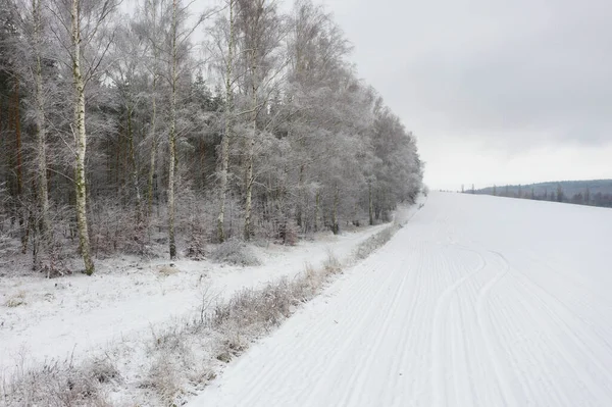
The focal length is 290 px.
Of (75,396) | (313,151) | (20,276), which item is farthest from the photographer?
(313,151)

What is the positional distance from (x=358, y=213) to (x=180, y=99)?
934 inches

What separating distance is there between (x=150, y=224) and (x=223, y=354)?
10.2 m

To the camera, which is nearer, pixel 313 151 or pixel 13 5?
pixel 13 5

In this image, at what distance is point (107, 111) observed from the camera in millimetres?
18750

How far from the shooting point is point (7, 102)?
45.4 feet

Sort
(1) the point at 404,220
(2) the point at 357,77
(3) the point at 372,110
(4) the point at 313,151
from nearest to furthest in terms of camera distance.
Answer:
(4) the point at 313,151 → (2) the point at 357,77 → (3) the point at 372,110 → (1) the point at 404,220

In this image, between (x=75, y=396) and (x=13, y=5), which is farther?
(x=13, y=5)

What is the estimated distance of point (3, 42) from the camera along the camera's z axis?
387 inches

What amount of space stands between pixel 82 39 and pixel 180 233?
10.5 meters

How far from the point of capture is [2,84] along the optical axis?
13.6 meters

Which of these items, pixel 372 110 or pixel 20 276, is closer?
pixel 20 276

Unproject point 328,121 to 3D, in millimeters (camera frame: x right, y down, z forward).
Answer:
(1461, -5196, 18375)

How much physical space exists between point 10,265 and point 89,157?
6.94 metres

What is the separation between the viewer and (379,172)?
95.3 ft

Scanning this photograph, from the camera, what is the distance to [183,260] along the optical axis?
36.3ft

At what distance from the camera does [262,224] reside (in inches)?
752

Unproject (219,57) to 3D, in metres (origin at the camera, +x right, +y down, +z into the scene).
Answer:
(-3.85, -6.51, 12.88)

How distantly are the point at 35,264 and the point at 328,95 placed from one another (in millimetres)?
15634

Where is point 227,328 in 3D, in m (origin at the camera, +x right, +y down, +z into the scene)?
(-1.32, 2.13, 4.89)

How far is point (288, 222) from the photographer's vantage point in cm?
1708

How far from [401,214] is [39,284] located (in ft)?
125

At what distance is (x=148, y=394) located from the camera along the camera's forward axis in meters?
3.37
